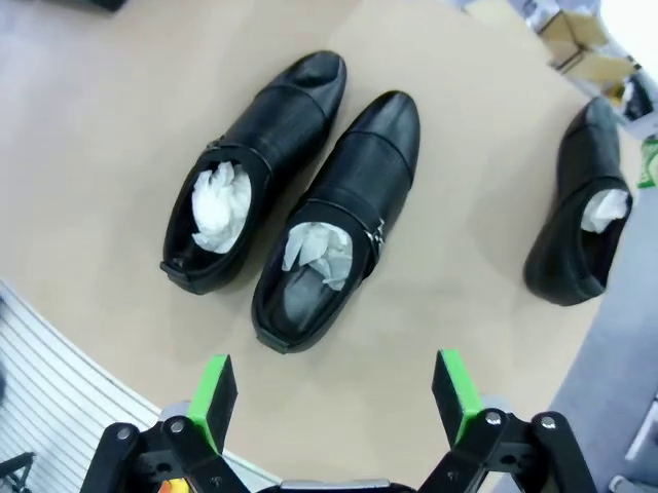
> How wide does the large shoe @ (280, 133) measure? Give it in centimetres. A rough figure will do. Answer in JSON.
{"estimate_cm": 7}
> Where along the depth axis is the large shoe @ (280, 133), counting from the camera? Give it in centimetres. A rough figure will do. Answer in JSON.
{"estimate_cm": 31}
